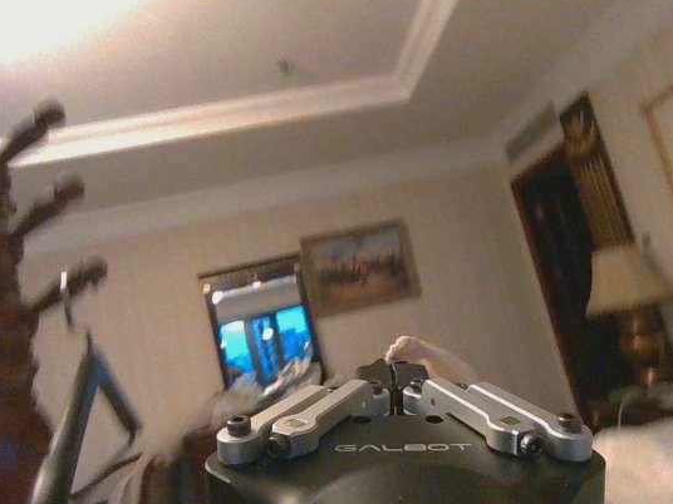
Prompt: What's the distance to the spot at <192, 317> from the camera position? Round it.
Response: That's 3.62 m.

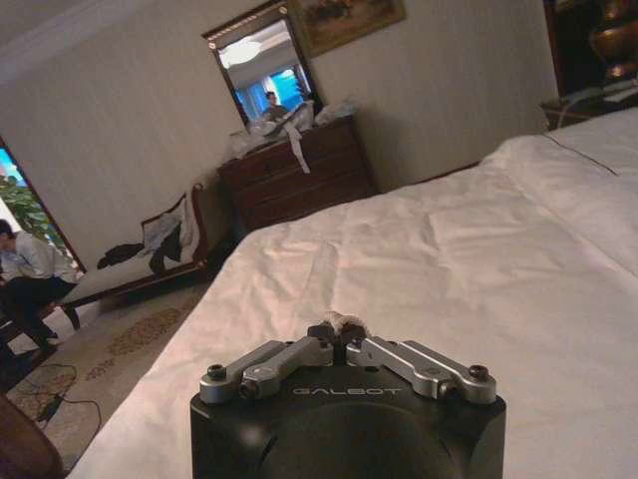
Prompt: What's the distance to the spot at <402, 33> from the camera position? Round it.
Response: That's 3.13 m.

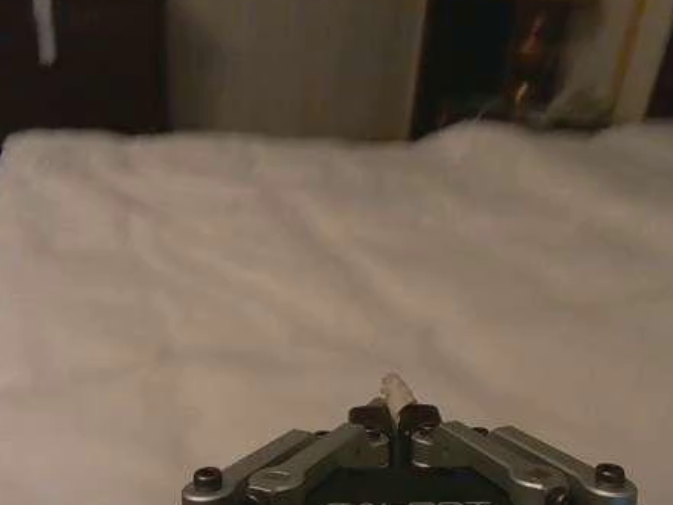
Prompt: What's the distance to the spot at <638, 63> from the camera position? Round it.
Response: That's 2.30 m.

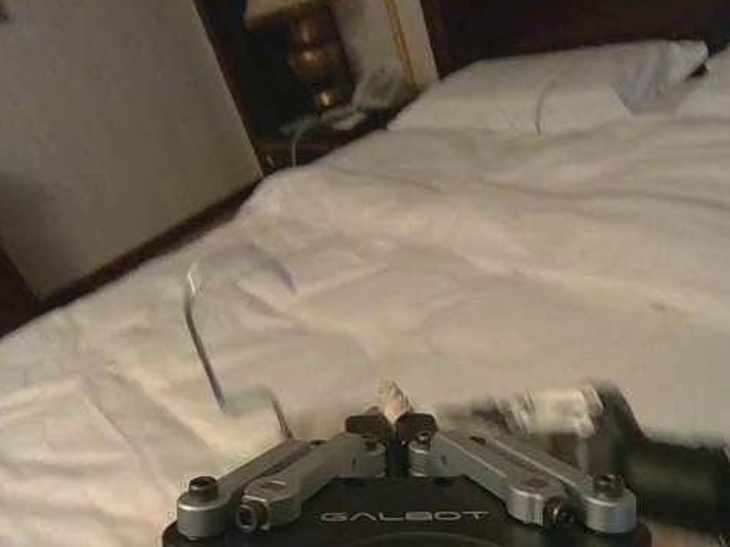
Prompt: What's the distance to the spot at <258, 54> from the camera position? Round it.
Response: That's 3.52 m.

